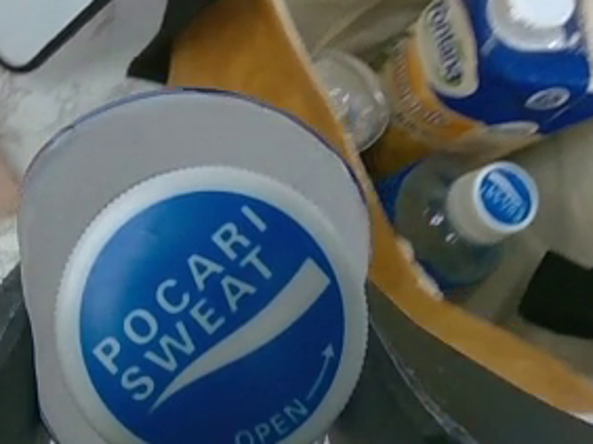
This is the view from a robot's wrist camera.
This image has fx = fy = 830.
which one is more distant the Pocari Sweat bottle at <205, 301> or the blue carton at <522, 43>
the blue carton
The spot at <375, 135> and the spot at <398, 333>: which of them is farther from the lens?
the spot at <375, 135>
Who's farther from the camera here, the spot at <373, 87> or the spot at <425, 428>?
the spot at <373, 87>
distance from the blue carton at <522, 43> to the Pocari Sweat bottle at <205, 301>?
roughly 28.5 cm
